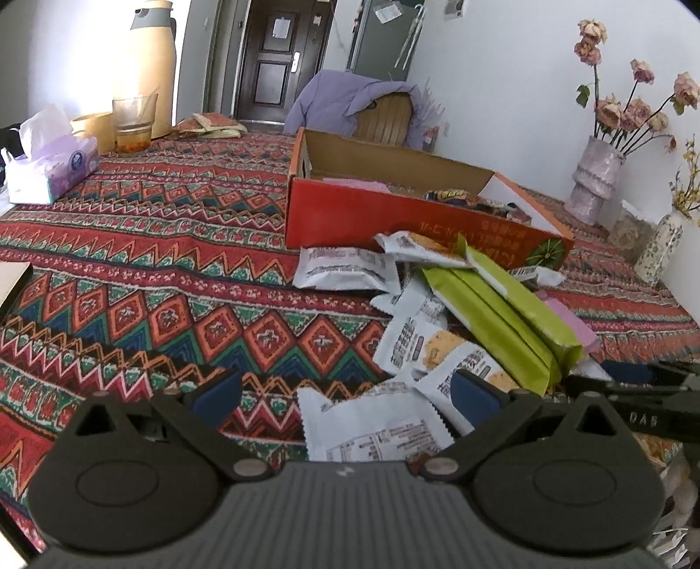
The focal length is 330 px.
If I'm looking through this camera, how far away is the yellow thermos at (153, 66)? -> 43.7 centimetres.
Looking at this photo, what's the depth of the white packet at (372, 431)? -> 13.7 centimetres.
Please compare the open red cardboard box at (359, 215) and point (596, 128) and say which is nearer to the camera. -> The open red cardboard box at (359, 215).
